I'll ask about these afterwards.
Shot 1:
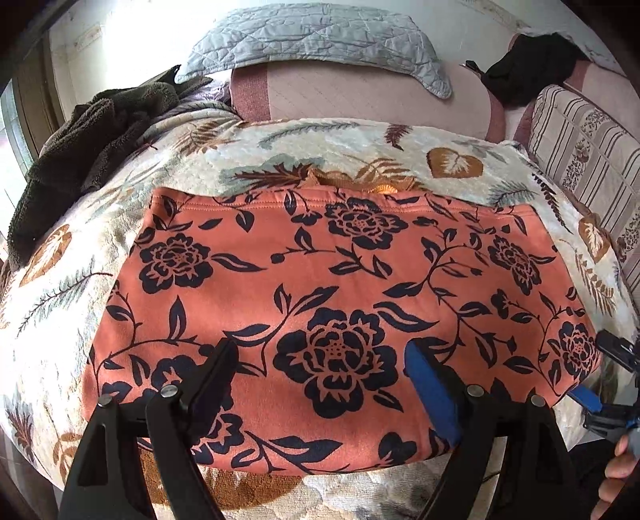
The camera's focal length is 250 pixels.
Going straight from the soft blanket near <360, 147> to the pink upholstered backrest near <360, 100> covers 23.4 cm.
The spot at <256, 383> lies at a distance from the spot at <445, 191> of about 34.3 cm.
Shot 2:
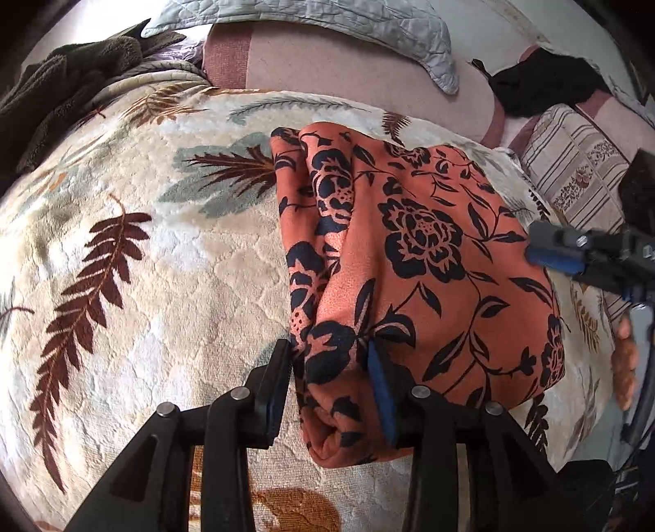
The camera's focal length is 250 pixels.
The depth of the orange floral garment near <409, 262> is 13.6 cm.
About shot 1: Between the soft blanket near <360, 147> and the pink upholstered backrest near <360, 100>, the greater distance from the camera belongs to the pink upholstered backrest.
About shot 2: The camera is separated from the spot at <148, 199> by 16.6 cm.
